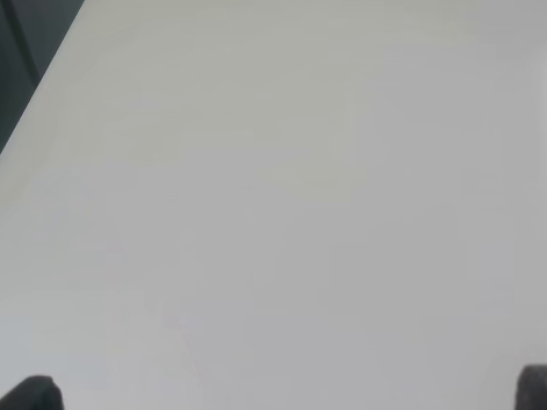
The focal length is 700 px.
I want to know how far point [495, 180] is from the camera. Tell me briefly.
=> Roughly 50.6 cm from the viewpoint.
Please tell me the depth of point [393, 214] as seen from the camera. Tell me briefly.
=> It's 48.7 cm away.
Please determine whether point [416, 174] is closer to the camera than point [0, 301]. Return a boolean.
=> false
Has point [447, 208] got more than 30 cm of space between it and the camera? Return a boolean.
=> true
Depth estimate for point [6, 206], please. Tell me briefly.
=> It's about 49.6 cm away.
